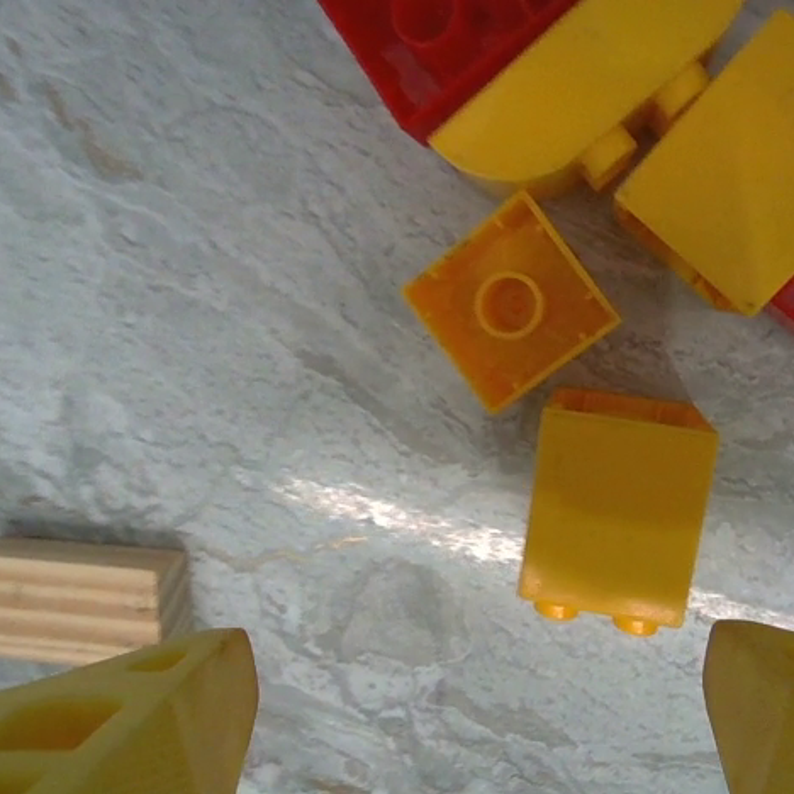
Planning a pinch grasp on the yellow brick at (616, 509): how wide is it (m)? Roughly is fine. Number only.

0.03

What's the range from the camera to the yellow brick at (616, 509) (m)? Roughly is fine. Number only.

0.12

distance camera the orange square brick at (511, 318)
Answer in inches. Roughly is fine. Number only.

5

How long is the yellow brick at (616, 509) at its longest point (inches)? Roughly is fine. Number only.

2

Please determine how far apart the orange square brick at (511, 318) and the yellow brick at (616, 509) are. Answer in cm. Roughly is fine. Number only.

4

